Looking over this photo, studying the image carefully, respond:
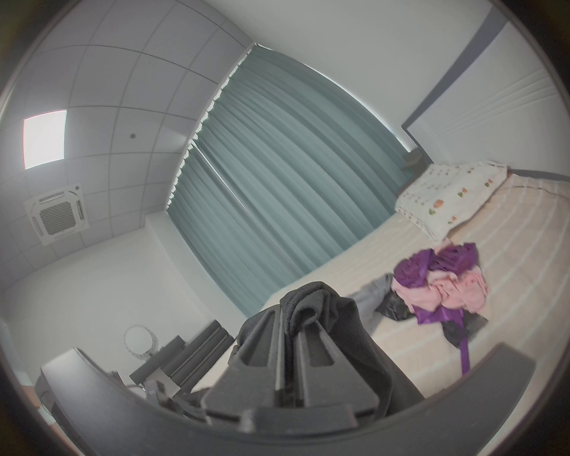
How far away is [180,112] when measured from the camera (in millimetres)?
1477

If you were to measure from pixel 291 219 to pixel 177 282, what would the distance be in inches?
96.58

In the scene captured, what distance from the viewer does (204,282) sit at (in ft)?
8.222

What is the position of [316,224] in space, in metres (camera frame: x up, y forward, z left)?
(0.036, 1.623, -0.340)

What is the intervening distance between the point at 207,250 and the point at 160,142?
1.850 m

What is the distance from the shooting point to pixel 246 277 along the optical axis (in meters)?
2.285

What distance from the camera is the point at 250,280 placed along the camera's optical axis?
7.446 feet

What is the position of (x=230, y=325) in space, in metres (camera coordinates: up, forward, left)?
(-1.707, 2.350, 0.944)

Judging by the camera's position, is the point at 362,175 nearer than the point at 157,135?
Yes

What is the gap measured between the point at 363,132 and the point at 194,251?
10.294ft

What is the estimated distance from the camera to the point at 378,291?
0.417 m

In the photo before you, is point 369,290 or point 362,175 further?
point 362,175

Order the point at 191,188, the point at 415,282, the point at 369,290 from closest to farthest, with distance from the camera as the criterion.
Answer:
the point at 415,282 < the point at 369,290 < the point at 191,188

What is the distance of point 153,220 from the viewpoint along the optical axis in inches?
95.80

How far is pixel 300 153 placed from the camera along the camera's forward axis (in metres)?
1.468

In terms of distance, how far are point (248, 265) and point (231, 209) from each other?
2.777 feet

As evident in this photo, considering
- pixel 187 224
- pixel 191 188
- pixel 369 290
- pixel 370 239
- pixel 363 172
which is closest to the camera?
pixel 369 290

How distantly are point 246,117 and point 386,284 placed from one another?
6.699 ft

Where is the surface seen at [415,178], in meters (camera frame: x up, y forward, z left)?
(0.414, 1.001, -1.083)

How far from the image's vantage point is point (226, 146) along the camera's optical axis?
69.84 inches

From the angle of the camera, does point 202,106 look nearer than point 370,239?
No

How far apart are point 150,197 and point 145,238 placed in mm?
912

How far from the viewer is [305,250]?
1.763m
